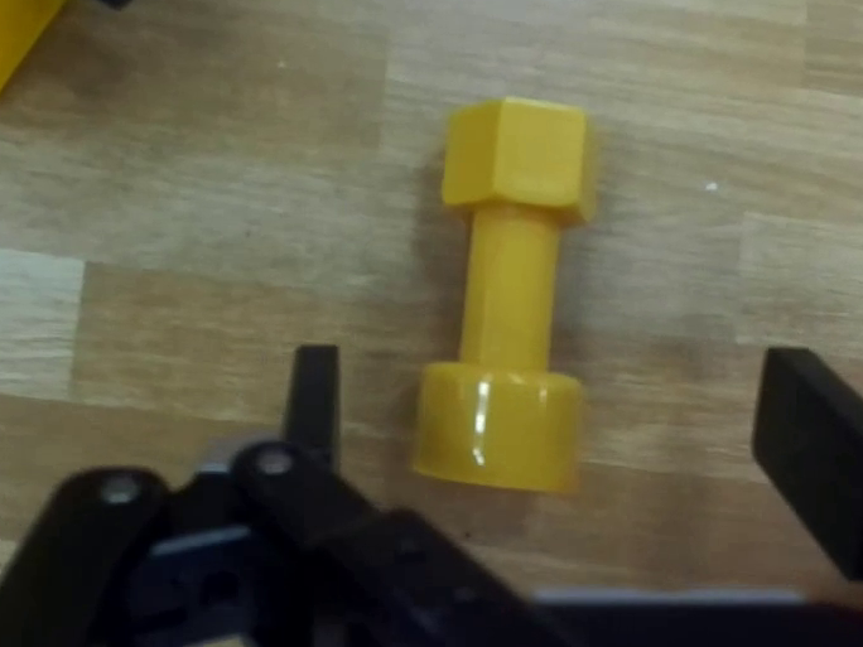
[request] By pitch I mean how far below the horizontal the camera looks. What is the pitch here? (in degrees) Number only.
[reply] 82
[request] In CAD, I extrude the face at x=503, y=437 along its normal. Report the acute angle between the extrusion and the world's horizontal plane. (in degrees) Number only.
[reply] 78
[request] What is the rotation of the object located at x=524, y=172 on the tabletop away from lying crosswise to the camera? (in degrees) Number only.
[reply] 83
